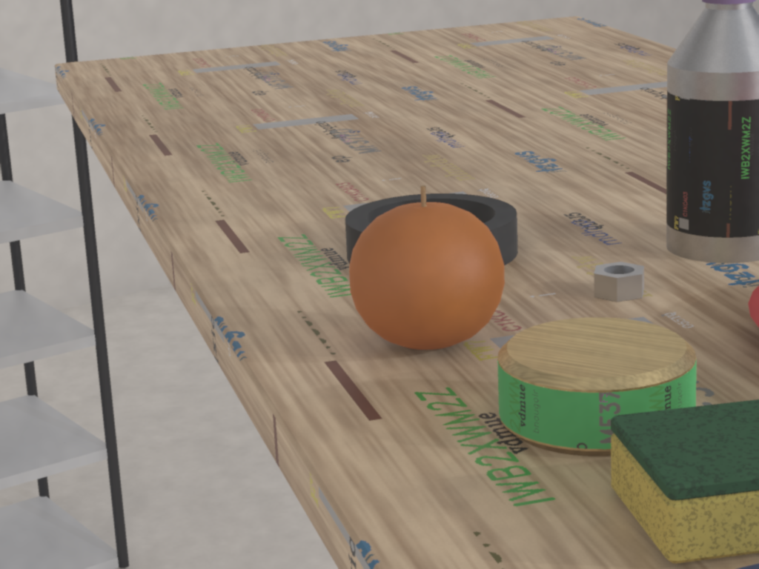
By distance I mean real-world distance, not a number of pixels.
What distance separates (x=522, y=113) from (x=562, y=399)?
702 mm

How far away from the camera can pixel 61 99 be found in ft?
7.12

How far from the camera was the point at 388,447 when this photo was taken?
712 mm

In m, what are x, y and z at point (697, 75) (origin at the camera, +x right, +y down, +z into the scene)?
(0.175, -0.115, 0.918)

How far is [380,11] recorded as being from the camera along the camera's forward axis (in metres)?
3.84

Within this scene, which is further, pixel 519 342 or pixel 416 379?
pixel 416 379

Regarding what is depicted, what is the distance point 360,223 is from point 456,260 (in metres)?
0.19

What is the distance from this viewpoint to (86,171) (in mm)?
2205

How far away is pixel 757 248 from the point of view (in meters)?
0.94

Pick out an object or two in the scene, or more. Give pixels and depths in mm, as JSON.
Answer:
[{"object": "can", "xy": [590, 380], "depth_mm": 682}]

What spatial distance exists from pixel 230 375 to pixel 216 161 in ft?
1.34

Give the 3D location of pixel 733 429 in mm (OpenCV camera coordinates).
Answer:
(134, 55, 631)

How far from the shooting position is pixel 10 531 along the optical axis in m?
2.48

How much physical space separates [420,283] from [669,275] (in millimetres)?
198

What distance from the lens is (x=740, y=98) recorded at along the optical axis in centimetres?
91.4

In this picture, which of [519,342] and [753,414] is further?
[519,342]

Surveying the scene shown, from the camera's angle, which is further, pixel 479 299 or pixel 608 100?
pixel 608 100

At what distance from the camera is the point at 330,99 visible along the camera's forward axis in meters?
1.46
